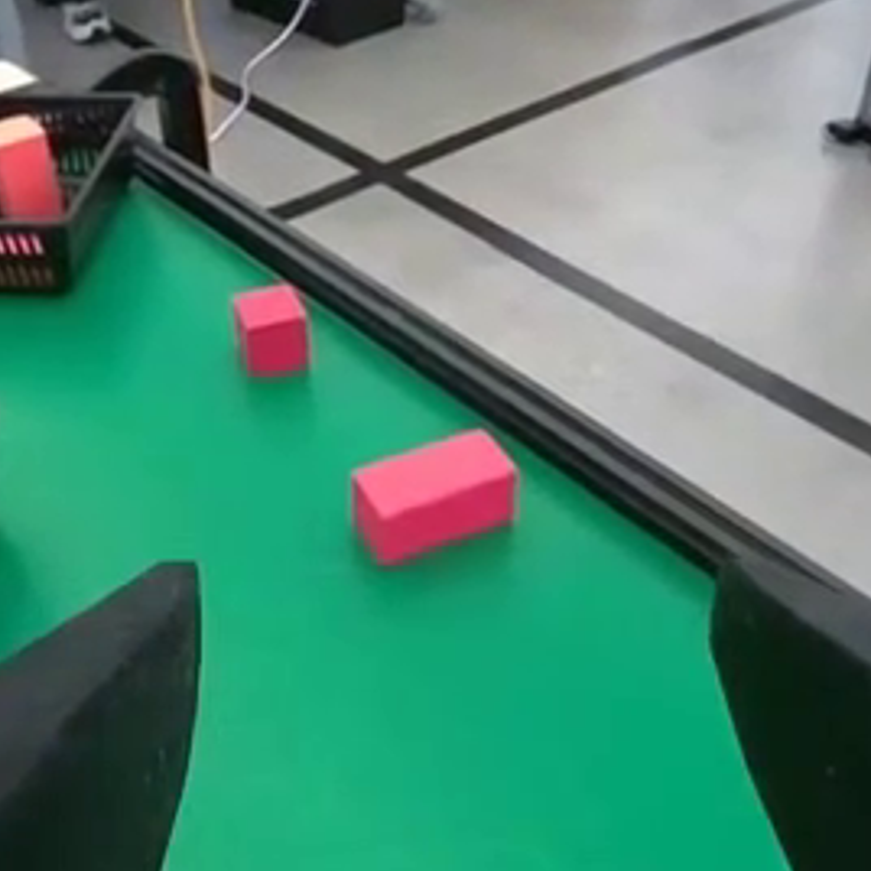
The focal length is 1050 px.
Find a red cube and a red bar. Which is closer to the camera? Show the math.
Red cube: at (271, 323), depth ≈ 49.8 cm
Red bar: at (430, 495), depth ≈ 40.9 cm
Comparison: 40.9 < 49.8
Closer to the camera: red bar
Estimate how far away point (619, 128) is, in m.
2.60
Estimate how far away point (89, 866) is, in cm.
7.4
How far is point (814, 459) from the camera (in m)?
1.69
